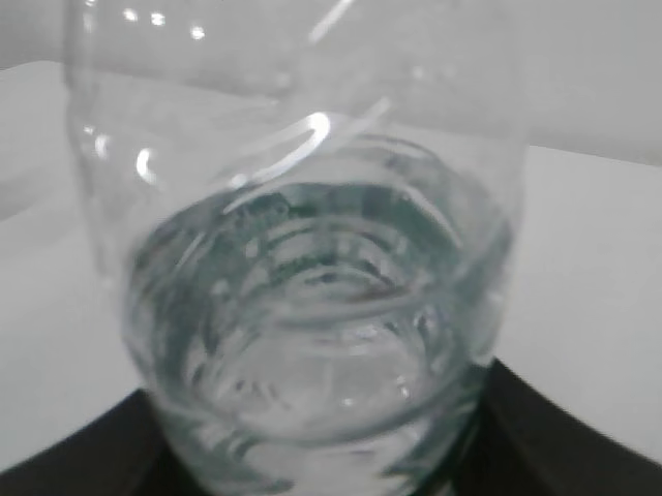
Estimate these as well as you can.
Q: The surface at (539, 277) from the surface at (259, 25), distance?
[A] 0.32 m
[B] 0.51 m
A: [A] 0.32 m
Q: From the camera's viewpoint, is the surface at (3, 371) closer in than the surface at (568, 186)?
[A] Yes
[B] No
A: [A] Yes
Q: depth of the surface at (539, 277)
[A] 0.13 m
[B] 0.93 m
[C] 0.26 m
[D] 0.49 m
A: [C] 0.26 m
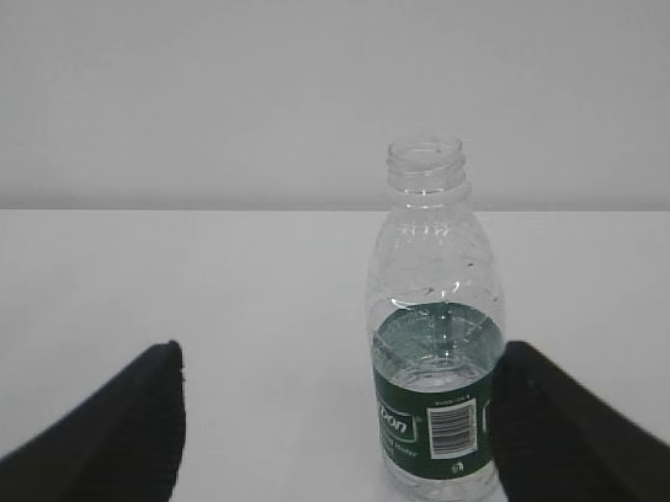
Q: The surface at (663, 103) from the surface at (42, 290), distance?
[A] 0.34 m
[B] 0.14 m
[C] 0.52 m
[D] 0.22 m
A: [C] 0.52 m
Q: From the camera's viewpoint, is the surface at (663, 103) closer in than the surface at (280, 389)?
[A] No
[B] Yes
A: [A] No
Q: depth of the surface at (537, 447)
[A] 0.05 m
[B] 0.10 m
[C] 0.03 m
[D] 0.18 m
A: [B] 0.10 m
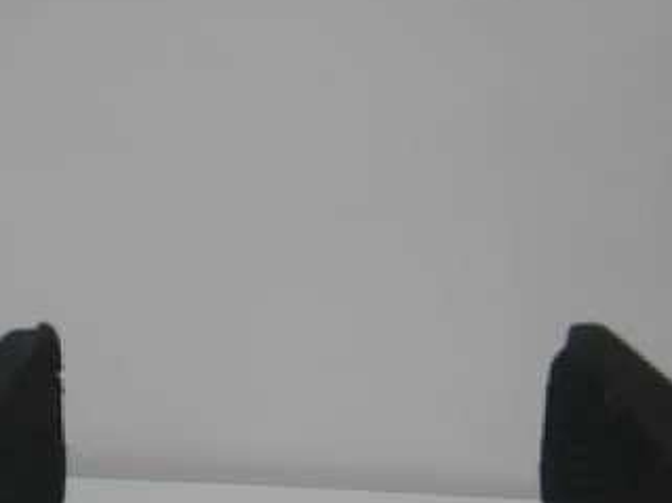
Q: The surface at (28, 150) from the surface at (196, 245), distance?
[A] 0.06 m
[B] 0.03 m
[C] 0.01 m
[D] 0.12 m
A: [D] 0.12 m
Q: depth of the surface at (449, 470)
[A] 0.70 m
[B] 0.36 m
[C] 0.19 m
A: [A] 0.70 m
